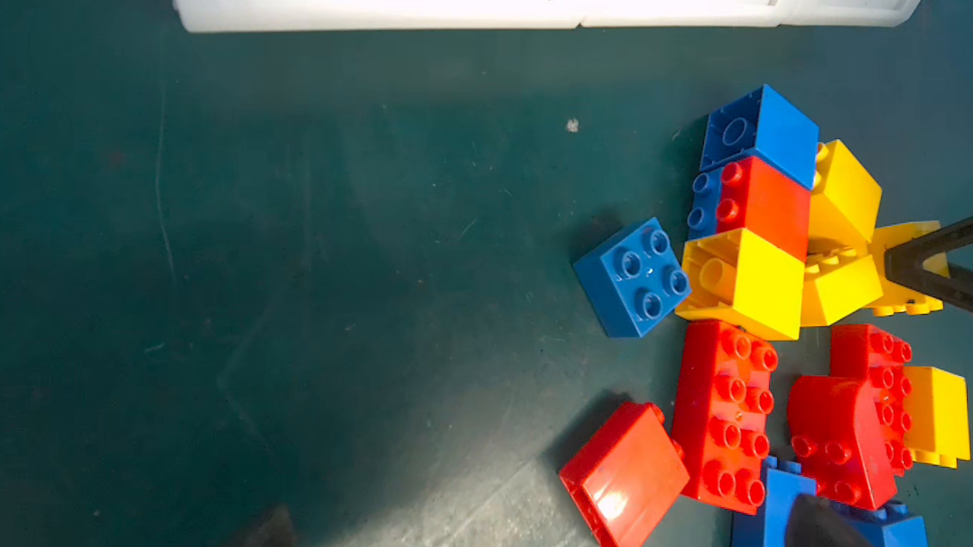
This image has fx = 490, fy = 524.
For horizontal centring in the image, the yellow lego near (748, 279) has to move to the left.
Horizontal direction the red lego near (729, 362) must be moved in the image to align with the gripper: left.
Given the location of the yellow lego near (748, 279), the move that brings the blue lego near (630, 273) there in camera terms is 4.9 cm to the right, 0.4 cm down and 1.5 cm forward.
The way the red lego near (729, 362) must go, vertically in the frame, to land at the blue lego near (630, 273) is up.
